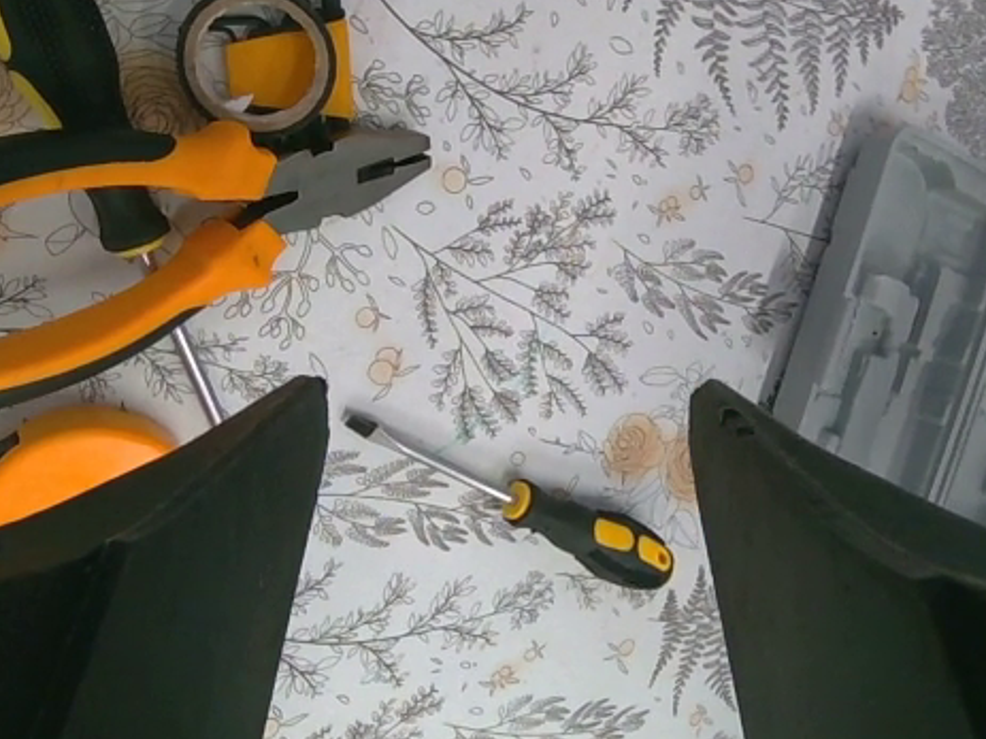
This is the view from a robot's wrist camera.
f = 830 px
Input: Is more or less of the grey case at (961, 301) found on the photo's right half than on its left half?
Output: more
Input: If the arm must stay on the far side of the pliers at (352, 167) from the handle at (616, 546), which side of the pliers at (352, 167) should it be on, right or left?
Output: left
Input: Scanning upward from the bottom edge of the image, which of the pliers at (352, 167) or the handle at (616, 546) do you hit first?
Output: the handle
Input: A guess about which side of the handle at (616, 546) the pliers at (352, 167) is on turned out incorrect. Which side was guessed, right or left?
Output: right
